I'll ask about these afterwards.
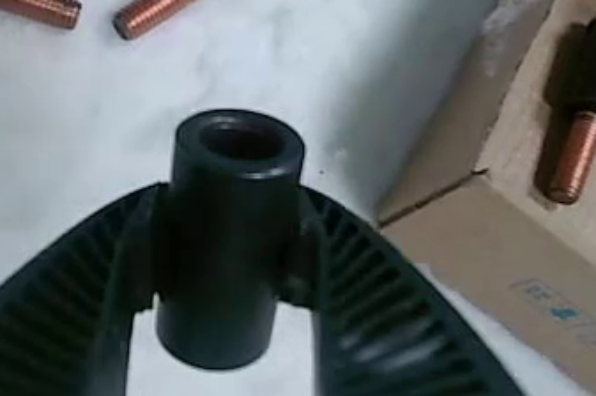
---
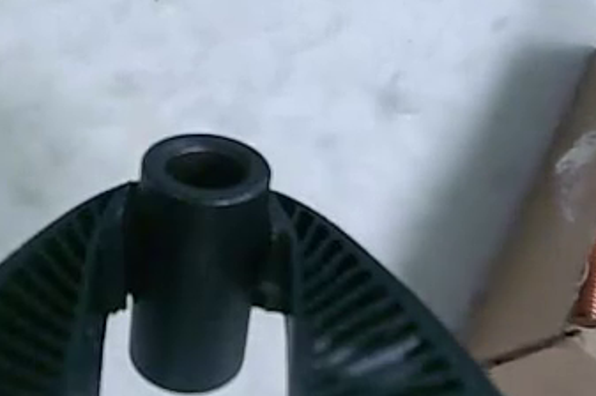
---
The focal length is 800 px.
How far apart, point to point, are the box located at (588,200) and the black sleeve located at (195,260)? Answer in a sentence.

From the box located at (588,200) to the black sleeve located at (195,260) it is 126 millimetres.

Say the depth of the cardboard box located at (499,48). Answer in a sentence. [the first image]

The estimated depth of the cardboard box located at (499,48) from the camera is 216 millimetres.

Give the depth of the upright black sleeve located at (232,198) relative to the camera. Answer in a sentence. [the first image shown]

The depth of the upright black sleeve located at (232,198) is 114 millimetres.

